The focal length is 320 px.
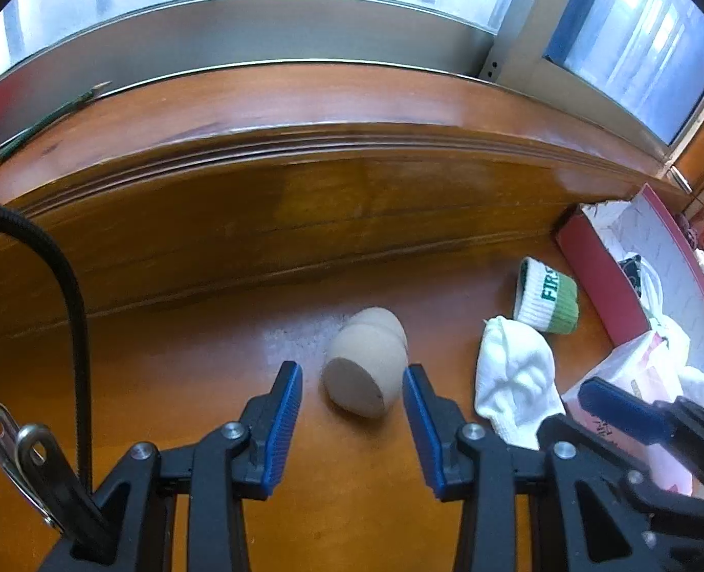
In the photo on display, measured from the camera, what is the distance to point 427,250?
0.216 metres

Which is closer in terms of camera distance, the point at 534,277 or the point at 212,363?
the point at 212,363

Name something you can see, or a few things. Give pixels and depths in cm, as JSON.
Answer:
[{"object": "raised wooden sill", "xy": [312, 110], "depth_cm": 12.8}]

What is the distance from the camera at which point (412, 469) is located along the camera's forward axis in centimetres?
14.2

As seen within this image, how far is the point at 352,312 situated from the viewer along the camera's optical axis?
18.3 cm

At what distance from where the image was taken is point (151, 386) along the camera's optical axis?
137mm

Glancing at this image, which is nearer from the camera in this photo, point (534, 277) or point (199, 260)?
point (199, 260)

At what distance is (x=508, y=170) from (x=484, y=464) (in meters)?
0.173

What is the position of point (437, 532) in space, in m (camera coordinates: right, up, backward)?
(0.046, -0.131, -0.124)

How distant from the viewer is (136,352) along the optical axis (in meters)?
0.144

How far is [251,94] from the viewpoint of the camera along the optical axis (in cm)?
13.0

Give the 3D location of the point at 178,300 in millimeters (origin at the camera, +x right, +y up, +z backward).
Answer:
(-101, -8, -165)

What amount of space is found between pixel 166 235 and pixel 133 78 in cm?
13.6

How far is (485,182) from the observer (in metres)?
0.175

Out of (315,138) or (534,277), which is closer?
(315,138)

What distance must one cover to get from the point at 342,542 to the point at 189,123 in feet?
0.685

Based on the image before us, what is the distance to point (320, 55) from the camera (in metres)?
0.186

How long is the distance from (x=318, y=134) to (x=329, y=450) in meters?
0.148
